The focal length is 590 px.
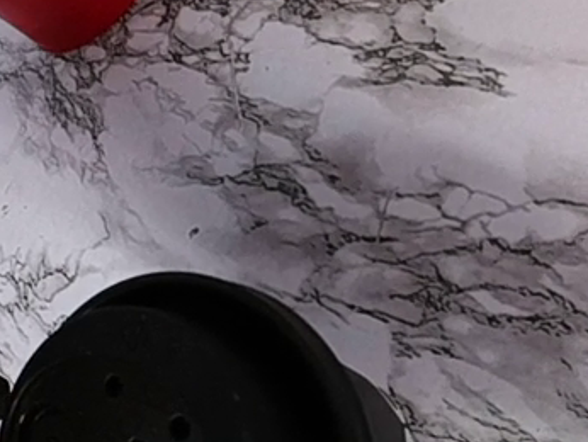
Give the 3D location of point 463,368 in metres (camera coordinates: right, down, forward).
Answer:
(0.058, 0.051, 0.193)

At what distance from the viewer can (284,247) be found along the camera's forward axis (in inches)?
9.30

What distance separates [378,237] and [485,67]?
8.3 centimetres

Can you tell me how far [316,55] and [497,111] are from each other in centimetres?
8.7

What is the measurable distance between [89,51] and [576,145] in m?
0.275

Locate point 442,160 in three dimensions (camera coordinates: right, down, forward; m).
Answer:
(0.057, -0.024, 0.220)

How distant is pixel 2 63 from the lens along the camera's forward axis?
1.237 feet

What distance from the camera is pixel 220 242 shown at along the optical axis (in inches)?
9.84

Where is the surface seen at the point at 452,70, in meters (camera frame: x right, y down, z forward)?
(0.064, -0.062, 0.230)

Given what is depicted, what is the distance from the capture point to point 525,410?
0.179 metres

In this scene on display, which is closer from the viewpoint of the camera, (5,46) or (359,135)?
(359,135)

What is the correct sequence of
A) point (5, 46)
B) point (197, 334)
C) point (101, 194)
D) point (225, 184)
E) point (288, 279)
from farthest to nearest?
point (5, 46) → point (101, 194) → point (225, 184) → point (288, 279) → point (197, 334)

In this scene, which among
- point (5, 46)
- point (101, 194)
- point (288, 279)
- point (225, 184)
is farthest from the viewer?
point (5, 46)

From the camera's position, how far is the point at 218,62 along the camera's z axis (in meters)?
0.284

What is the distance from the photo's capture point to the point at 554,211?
19.6 cm

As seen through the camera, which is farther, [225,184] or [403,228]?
[225,184]

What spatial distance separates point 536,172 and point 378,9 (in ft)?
0.351

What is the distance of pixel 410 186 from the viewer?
0.222 meters

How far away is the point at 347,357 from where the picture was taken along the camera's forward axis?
211 millimetres

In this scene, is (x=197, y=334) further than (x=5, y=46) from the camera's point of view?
No

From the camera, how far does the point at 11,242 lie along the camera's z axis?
31.1 centimetres

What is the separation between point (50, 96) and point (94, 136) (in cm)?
6.1

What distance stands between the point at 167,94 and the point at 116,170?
46 millimetres
